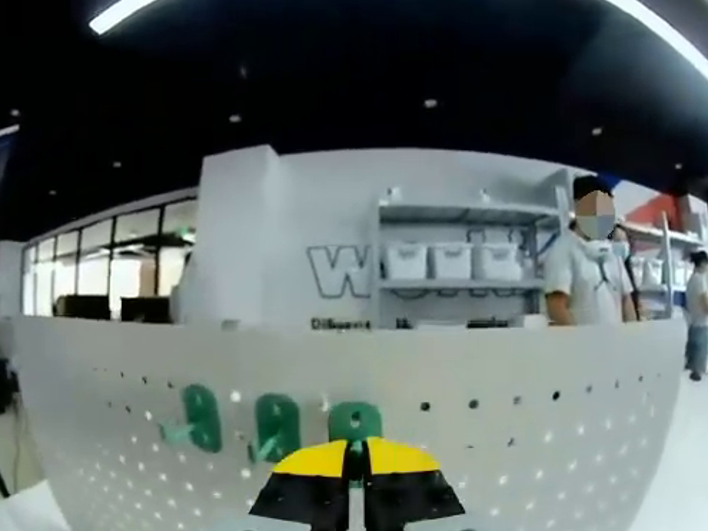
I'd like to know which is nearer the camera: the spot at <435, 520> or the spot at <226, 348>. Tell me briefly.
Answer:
The spot at <435, 520>.
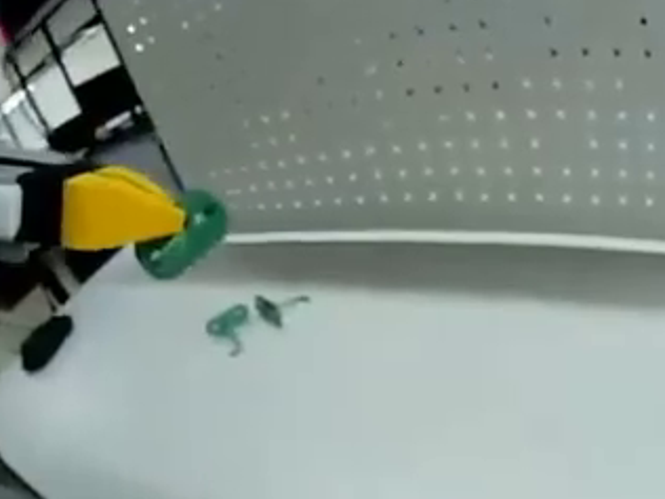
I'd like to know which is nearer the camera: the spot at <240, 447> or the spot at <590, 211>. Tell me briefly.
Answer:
The spot at <240, 447>.
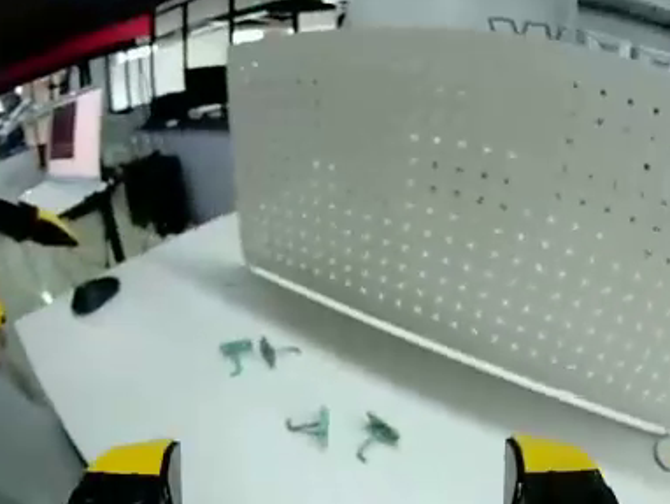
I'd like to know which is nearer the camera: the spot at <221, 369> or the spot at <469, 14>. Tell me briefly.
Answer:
The spot at <221, 369>.
